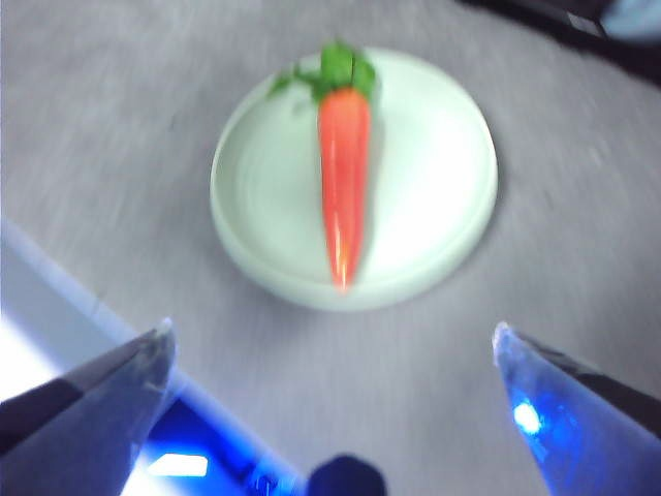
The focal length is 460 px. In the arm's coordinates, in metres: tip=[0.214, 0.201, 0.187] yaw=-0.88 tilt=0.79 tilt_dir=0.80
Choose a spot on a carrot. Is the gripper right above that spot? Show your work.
Carrot: pixel (343, 83)
Spot straight below the gripper: (364, 399)
Offset right in the image ≈ -0.011 m
Offset up in the image ≈ 0.217 m
Image right, in the arm's axes = (cos(yaw), sin(yaw)) = (cos(-0.88), sin(-0.88)) = (0.637, -0.771)
Image up, in the arm's axes = (-sin(yaw), cos(yaw)) = (0.771, 0.637)
Move = offset right * image right + offset up * image up = -0.011 * (0.637, -0.771) + 0.217 * (0.771, 0.637) = (0.160, 0.147) m
New position = tip + move = (0.214, 0.201) + (0.160, 0.147) = (0.374, 0.348) m
Distance to move = sqrt(0.160^2 + 0.147^2) = 0.217 m
Lined up (within 0.02 m)? 0.217 >= 0.02, so no
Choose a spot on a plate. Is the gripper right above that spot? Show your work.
Plate: pixel (432, 173)
Spot straight below the gripper: (364, 399)
Offset right in the image ≈ 0.051 m
Offset up in the image ≈ 0.155 m
Image right, in the arm's axes = (cos(yaw), sin(yaw)) = (cos(-0.88), sin(-0.88)) = (0.637, -0.771)
Image up, in the arm's axes = (-sin(yaw), cos(yaw)) = (0.771, 0.637)
Move = offset right * image right + offset up * image up = 0.051 * (0.637, -0.771) + 0.155 * (0.771, 0.637) = (0.152, 0.059) m
New position = tip + move = (0.214, 0.201) + (0.152, 0.059) = (0.366, 0.260) m
Distance to move = sqrt(0.152^2 + 0.059^2) = 0.163 m
Lined up (within 0.02 m)? 0.163 >= 0.02, so no
